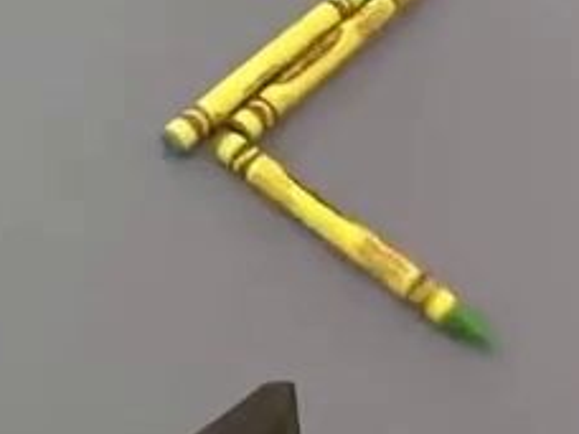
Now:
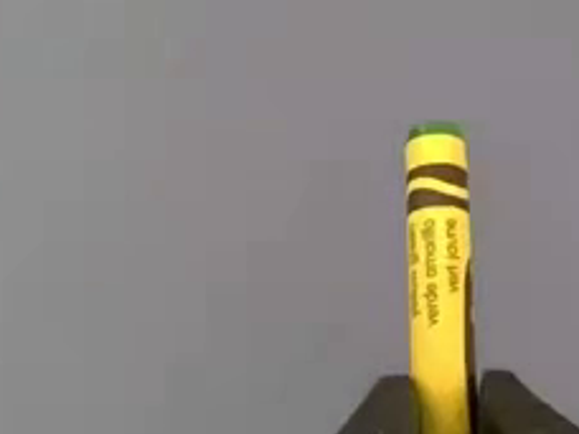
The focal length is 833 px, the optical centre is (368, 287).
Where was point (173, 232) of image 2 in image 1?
out of view
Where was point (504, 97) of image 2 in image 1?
[210, 308]
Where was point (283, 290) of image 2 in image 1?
out of view
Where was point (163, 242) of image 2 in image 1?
out of view
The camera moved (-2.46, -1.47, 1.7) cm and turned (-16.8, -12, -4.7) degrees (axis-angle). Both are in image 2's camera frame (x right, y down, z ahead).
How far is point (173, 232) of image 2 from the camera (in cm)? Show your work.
Match in image 1: out of view, so can't triangulate
Depth ≈ 19.1 cm
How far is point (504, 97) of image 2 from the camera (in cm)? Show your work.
Match in image 1: (210, 308)
Lens distortion: small
Without the rotation = (210, 308) rotated by (16.8, 12, 4.7) degrees = (394, 53)
Disparity in x = 394 − 504 = -110 px
Pixels from centre = 394 − 368 = 26 px
Depth = (focal length × move right − pixels from centre × move ahead) / disparity = (833 × (-2.46) − 26 × 1.7) / (-110) = (-2049.18 − 44.2) / (-110) = -2093.38 / (-110) = 19.0 cm
